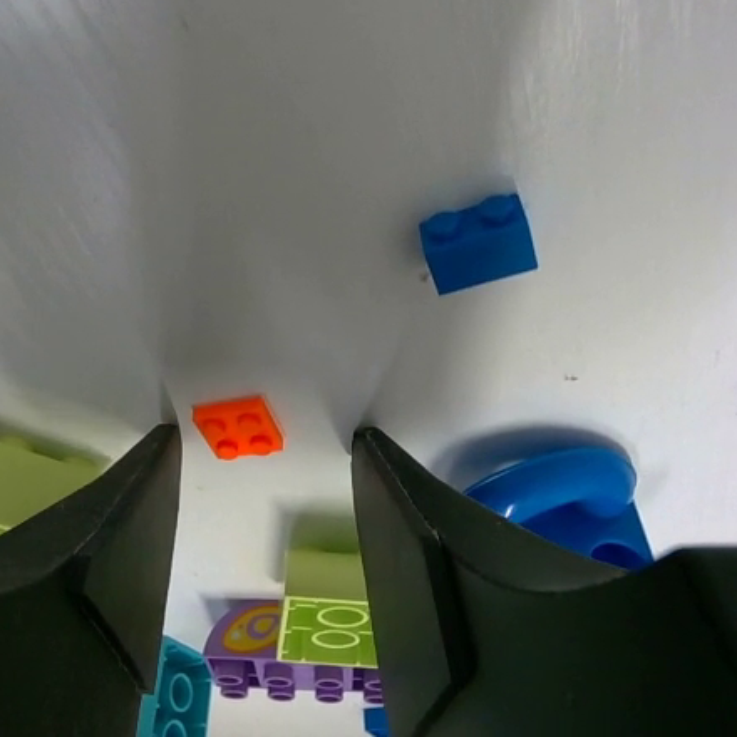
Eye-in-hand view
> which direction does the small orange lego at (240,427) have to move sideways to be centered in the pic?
right
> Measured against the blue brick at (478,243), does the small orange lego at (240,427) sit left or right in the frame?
left
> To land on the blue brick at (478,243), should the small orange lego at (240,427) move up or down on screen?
up
